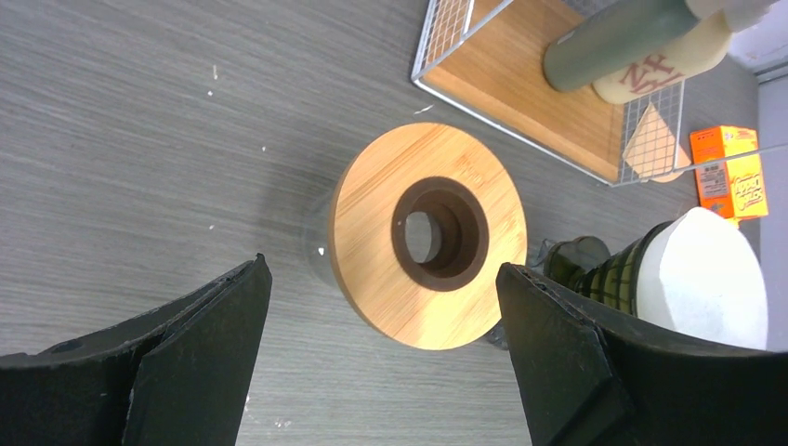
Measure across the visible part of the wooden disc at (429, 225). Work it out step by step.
Physical span ≈ 11.7 cm
Edges: (384, 332), (468, 135)
Apparent span = √((468 - 384)² + (332 - 135)²) = 214 px
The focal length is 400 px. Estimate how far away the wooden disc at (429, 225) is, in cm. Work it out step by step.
Depth = focal length × physical span / apparent span = 400 × 11.7 / 214 = 21.9 cm
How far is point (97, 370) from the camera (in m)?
0.061
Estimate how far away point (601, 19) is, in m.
0.390
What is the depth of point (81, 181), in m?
0.261
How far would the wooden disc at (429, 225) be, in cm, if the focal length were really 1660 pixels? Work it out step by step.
Depth = focal length × physical span / apparent span = 1660 × 11.7 / 214 = 90.8 cm
